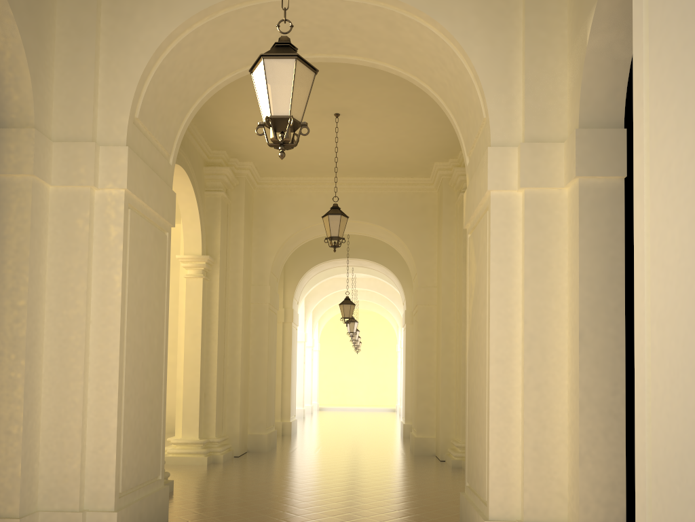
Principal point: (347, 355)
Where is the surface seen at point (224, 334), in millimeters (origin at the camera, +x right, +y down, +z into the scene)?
(-2714, -484, 13167)

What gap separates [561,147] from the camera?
562 cm

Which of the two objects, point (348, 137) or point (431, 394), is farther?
point (431, 394)

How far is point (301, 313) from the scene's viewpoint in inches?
1096

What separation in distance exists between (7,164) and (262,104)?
2.80m

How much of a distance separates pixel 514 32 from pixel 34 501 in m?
6.46

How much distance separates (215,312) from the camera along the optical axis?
1262cm

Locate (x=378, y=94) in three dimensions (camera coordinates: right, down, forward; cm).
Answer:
(53, -444, 1013)

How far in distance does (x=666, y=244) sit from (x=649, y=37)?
915mm

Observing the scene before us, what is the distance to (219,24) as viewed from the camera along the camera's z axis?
6257 mm

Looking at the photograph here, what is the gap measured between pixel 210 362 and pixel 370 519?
6.36 m

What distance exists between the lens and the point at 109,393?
5807 millimetres

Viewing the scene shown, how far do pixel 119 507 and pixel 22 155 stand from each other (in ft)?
11.3

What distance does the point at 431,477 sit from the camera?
1079 cm

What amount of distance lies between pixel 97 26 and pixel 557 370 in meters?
5.62

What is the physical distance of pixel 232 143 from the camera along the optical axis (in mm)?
12289

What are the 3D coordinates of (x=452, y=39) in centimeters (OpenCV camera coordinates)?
(104, -314, 591)

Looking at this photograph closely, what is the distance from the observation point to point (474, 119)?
6.38m

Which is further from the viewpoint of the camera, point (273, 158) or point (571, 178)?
point (273, 158)

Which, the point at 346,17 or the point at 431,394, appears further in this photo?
the point at 431,394

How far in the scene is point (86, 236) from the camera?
5783 mm

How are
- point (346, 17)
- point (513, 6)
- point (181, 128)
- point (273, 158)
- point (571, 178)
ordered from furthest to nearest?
point (273, 158) → point (181, 128) → point (346, 17) → point (513, 6) → point (571, 178)

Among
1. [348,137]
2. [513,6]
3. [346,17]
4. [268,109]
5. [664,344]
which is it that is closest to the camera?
[664,344]
